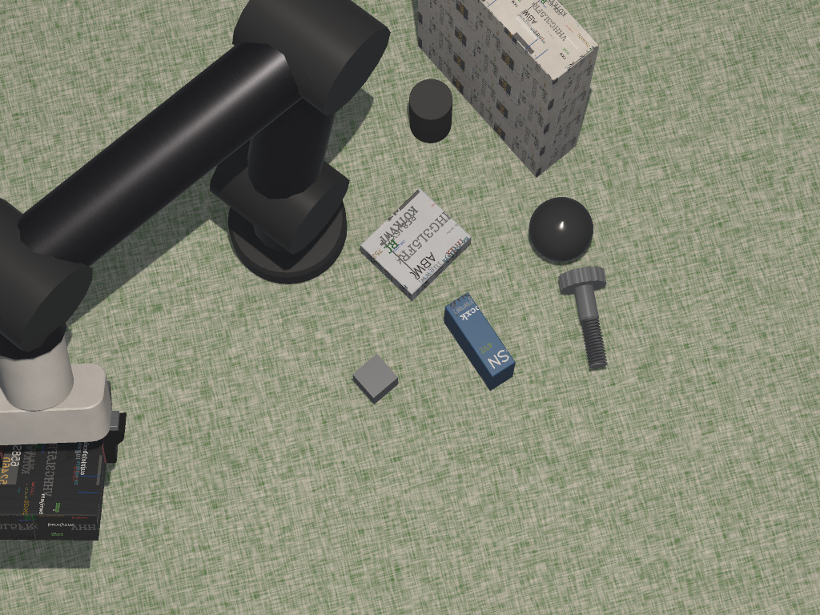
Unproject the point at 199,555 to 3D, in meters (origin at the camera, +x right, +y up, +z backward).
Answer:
(-0.212, -0.249, -2.022)

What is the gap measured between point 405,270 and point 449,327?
0.075m

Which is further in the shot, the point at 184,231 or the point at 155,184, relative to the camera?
the point at 184,231

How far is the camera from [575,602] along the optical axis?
6.590ft

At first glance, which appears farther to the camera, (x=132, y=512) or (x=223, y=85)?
(x=132, y=512)

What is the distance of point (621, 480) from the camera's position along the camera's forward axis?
2039 millimetres

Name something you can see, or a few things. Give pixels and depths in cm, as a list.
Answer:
- cylinder (430, 110): 206.2 cm
- block (375, 379): 203.3 cm

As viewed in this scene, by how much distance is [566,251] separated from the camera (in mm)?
2049

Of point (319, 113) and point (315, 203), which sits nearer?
point (319, 113)

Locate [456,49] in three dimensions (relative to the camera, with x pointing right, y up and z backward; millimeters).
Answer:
(47, 263, -2043)

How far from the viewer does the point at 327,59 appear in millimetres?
1691

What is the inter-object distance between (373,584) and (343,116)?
0.499 m

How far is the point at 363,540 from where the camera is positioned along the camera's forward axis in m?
2.025

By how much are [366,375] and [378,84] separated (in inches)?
12.88

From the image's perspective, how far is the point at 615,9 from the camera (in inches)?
85.36

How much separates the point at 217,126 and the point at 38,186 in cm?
47.0

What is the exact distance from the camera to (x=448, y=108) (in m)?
2.062

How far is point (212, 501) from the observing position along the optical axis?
6.679 feet
